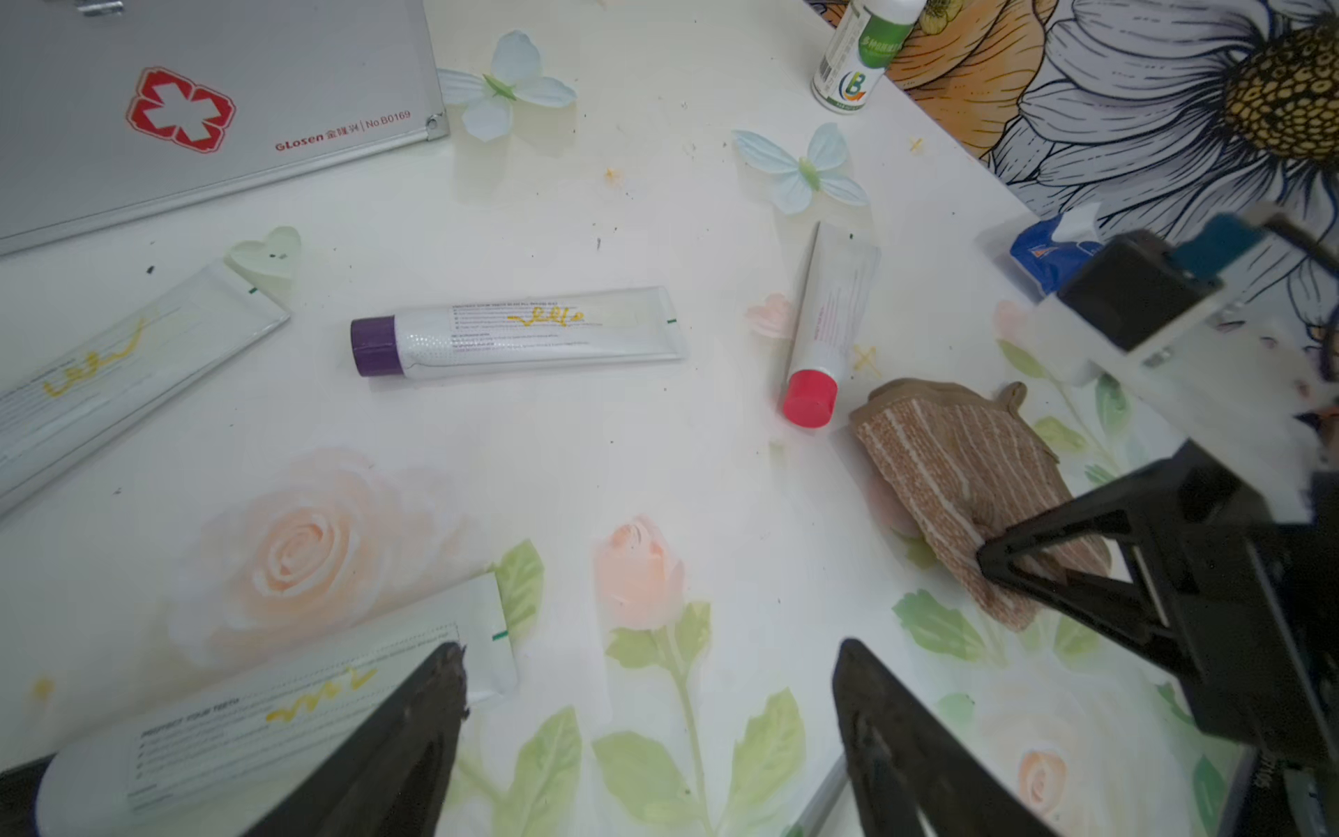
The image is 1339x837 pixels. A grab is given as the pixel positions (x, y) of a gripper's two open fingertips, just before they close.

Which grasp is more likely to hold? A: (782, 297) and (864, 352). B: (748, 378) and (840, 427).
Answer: A

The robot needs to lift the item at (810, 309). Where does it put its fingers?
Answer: [[786, 292], [866, 340]]

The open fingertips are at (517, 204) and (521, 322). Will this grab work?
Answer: No

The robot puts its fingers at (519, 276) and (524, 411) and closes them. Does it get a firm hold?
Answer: Yes

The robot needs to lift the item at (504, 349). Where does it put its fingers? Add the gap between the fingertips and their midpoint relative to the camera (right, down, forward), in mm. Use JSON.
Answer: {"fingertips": [[530, 289], [540, 390]], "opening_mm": 61, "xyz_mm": [-69, -36, 259]}

